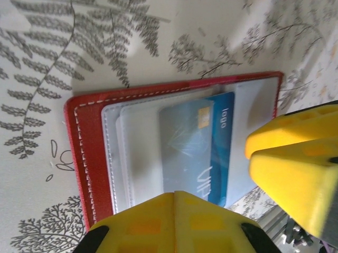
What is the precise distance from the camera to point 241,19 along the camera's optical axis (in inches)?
4.78

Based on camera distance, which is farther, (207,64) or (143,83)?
(207,64)

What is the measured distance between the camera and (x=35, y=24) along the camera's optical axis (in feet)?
0.20

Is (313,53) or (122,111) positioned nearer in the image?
(122,111)

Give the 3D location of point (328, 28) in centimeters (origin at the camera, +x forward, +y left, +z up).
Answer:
(21.0, -16.3, 10.1)

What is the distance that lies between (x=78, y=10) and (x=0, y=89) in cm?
3.5

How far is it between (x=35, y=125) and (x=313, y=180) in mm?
107

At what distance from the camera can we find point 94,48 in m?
0.07

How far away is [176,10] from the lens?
0.302ft

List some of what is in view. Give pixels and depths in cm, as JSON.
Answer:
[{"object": "blue credit card", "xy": [222, 147], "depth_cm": 13.6}]

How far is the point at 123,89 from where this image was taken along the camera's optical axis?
3.39 inches

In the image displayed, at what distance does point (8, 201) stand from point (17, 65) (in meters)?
0.05

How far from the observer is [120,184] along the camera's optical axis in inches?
3.69

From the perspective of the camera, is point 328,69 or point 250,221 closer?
point 250,221

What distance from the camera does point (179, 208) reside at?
0.240 feet

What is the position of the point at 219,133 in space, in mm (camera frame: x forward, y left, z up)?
(129, -31, -4)

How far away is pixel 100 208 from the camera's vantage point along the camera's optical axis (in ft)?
0.30

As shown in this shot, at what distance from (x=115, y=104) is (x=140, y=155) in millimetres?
27
